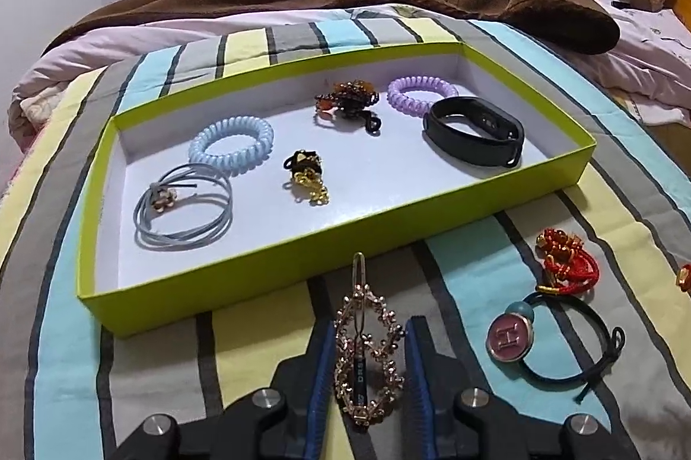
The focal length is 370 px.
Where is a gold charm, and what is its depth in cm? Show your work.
Pixel: (302, 165)
Edge pixels: (295, 151), (326, 203)
Apparent size = sqrt((326 - 295)**2 + (203 - 151)**2) = 61 px
Physical size ~ 3.3 cm
Distance from the camera = focal length * physical size / apparent size = 370 * 3.3 / 61 = 20.0 cm
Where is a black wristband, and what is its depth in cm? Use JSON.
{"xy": [500, 148], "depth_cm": 19.9}
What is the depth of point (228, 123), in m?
0.222
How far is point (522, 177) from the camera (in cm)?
17.0
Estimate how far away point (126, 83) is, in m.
0.285
